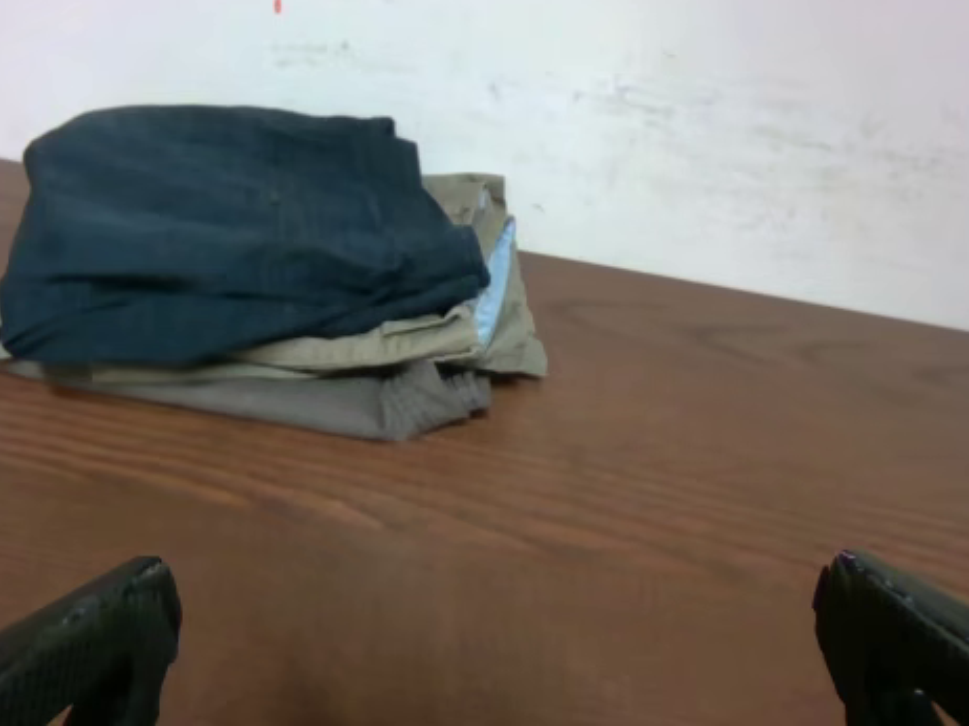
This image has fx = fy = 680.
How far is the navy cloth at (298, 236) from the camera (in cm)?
36.1
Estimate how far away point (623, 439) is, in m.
0.409
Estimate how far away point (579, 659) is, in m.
0.277
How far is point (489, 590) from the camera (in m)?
0.298
